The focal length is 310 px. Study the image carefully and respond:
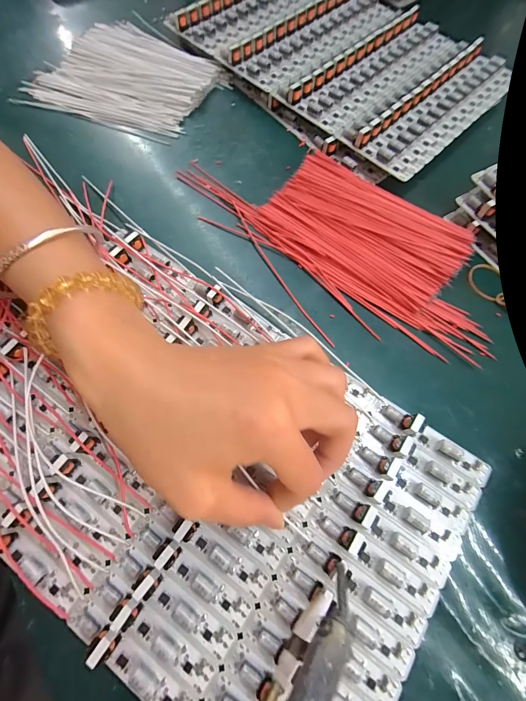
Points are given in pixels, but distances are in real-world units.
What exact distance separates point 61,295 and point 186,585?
0.514ft

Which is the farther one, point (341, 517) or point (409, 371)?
point (409, 371)

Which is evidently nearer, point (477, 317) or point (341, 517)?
point (341, 517)

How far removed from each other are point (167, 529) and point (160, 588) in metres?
0.026

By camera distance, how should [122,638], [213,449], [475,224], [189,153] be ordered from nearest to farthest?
[213,449]
[122,638]
[475,224]
[189,153]

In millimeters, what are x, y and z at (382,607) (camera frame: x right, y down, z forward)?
(59, 127, 156)

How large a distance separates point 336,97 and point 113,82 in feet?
0.695

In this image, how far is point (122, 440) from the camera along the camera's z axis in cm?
12.4

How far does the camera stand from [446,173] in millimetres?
291

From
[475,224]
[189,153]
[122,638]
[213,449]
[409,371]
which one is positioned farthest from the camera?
[189,153]

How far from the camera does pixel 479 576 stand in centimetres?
16.9

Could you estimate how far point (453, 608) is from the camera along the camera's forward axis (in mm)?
164

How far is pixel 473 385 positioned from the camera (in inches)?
8.03

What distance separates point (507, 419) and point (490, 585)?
9.3cm

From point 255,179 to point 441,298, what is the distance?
0.582ft

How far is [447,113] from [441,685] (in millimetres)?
388

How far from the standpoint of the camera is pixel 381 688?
151 millimetres

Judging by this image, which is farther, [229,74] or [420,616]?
[229,74]

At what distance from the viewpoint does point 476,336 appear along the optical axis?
0.217 metres

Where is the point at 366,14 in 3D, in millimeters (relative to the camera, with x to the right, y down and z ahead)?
(100, -326, 305)

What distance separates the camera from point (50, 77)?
30.6cm

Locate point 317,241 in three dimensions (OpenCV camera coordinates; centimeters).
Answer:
(4.1, -8.2, 23.6)

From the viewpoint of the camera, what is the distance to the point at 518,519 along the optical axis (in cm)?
18.1
